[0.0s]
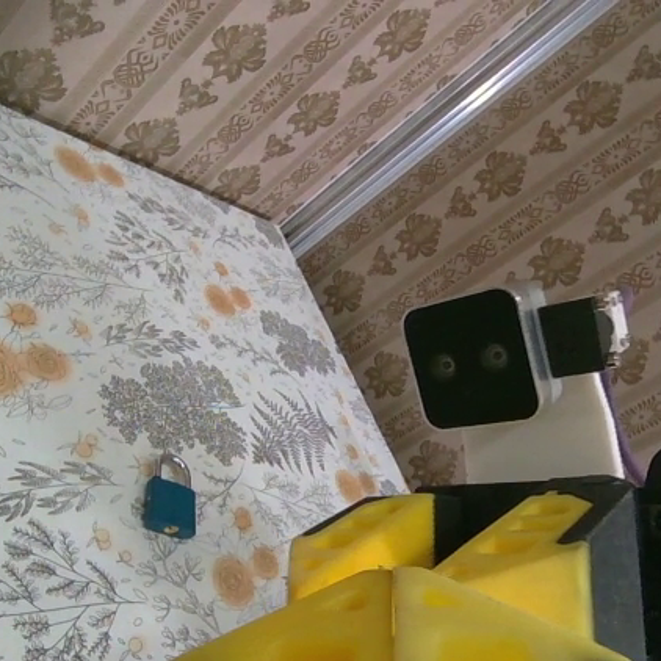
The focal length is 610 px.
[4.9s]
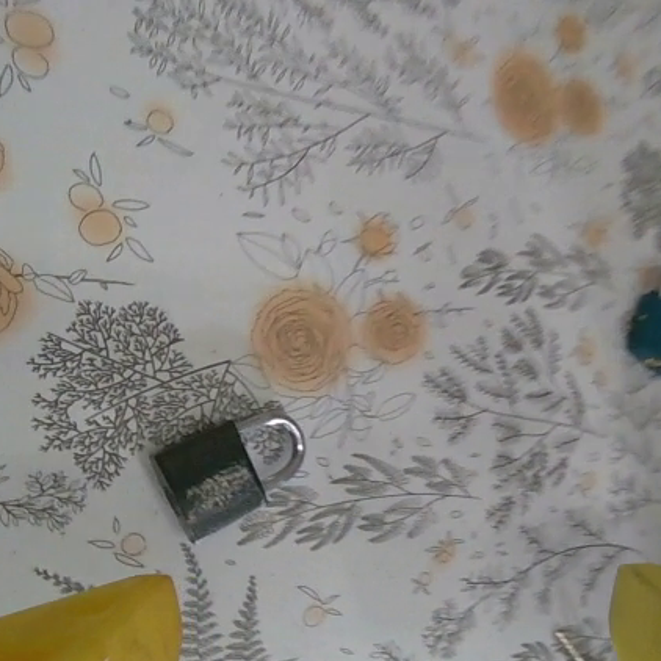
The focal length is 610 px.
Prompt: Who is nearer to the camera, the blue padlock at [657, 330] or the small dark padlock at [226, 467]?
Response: The small dark padlock.

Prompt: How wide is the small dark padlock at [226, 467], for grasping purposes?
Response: 3.1 centimetres.

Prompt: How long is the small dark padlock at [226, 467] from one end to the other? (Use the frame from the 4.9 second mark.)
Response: 5.4 centimetres.

